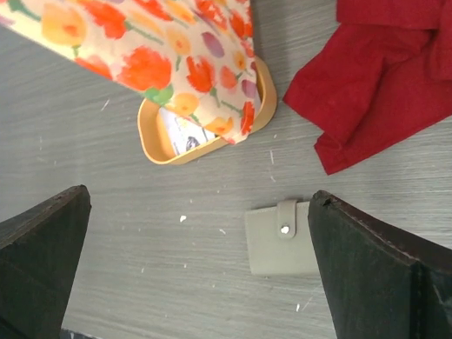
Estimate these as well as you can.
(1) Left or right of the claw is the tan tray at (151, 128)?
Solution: Left.
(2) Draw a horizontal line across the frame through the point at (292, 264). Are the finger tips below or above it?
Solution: Above.
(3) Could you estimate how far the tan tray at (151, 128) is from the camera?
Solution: 21.0 inches.
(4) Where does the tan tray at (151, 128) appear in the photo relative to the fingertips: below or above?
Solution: Above.
